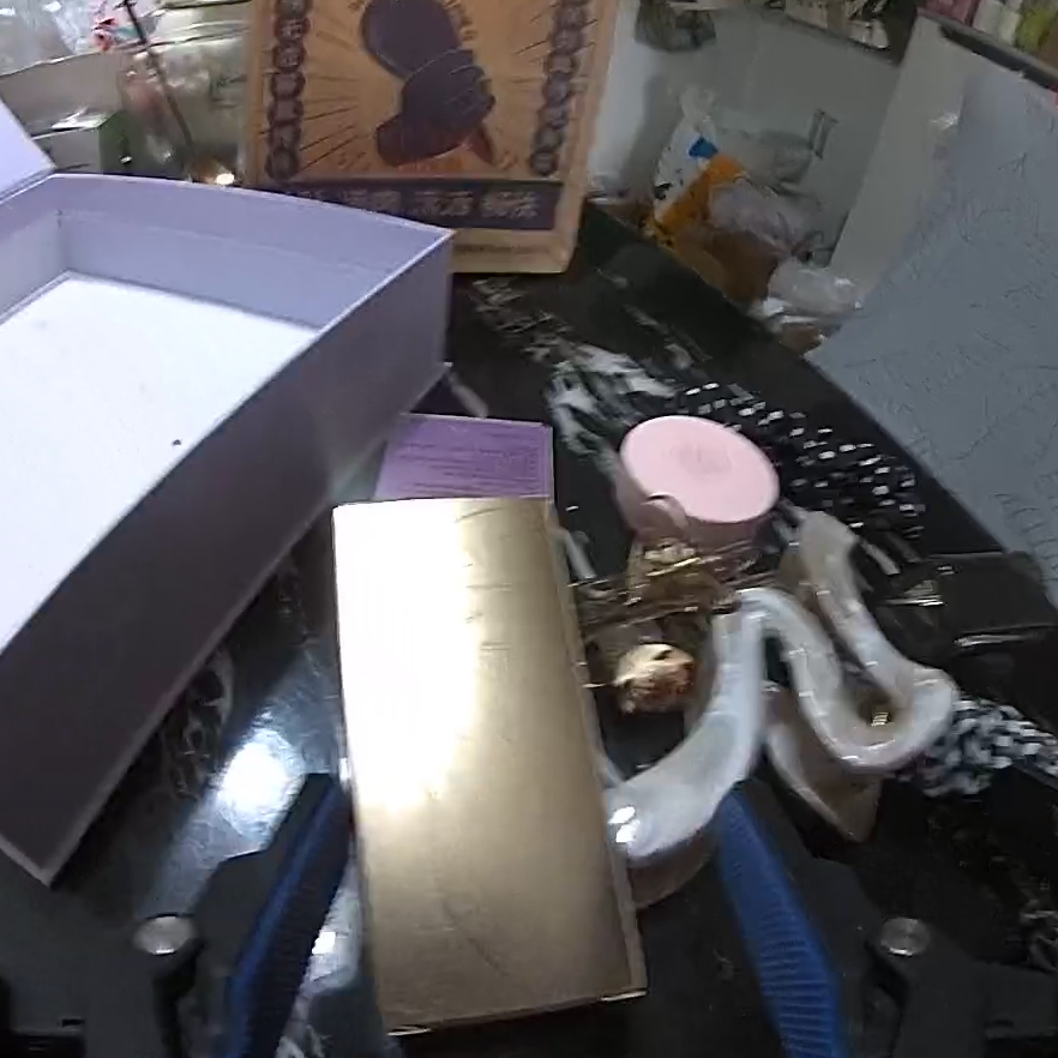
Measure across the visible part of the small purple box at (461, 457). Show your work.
True size ≈ 5.1 cm
Endpoints: (383, 457), (552, 459)
Size in the image = √((552 - 383)² + (459 - 457)²) = 169 px
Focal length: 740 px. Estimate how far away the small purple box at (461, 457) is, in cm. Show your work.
Depth = focal length · true size / size in the image = 740 · 5.1 / 169 = 22.3 cm
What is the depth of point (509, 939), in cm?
11.2
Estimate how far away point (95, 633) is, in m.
0.132
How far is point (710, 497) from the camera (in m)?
0.215
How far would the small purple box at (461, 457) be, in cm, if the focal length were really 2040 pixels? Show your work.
Depth = focal length · true size / size in the image = 2040 · 5.1 / 169 = 61.6 cm
